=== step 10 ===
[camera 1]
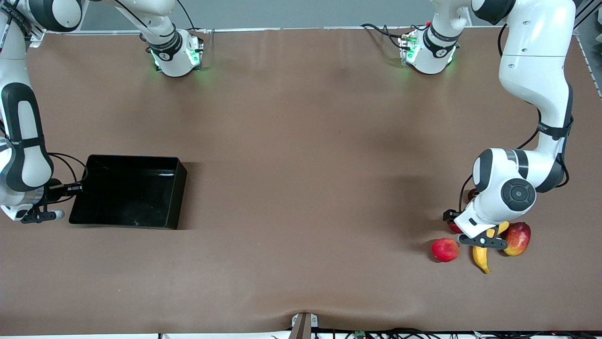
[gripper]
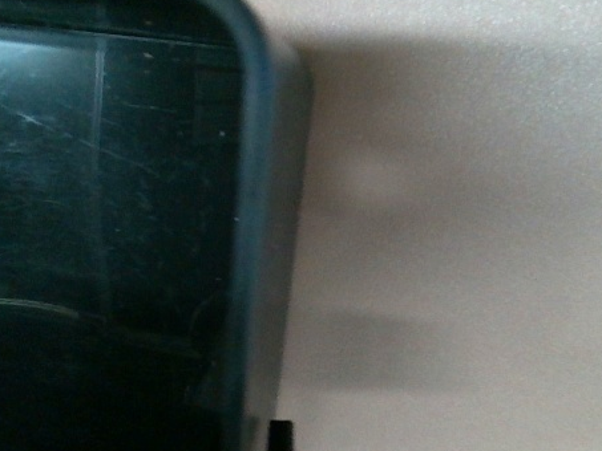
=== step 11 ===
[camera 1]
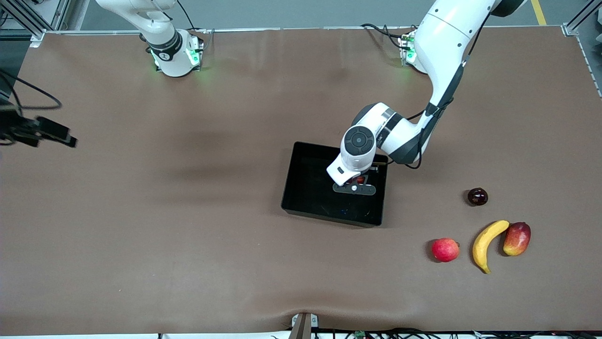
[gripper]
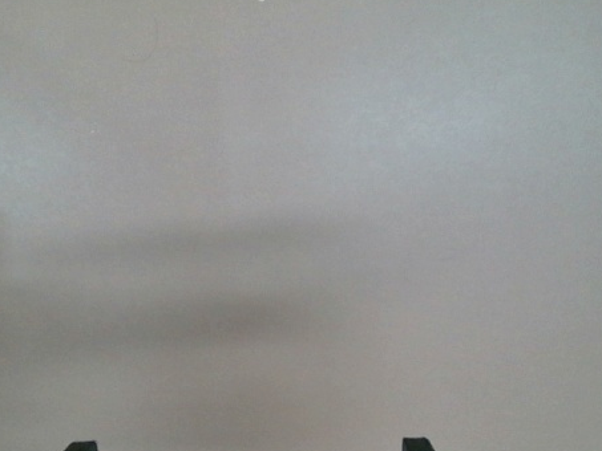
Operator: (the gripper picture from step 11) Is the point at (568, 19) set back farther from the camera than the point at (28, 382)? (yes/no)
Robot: no
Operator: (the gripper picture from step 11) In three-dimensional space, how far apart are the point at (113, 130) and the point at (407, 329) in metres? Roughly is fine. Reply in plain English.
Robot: Roughly 0.41 meters in a straight line.
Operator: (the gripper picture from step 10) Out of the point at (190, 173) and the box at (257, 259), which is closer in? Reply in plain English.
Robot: The box at (257, 259) is closer to the camera.
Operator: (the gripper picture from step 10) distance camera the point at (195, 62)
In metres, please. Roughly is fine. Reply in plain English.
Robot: Roughly 0.16 meters.
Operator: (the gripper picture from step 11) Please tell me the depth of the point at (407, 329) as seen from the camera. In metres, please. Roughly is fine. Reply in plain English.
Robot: Roughly 0.59 meters.
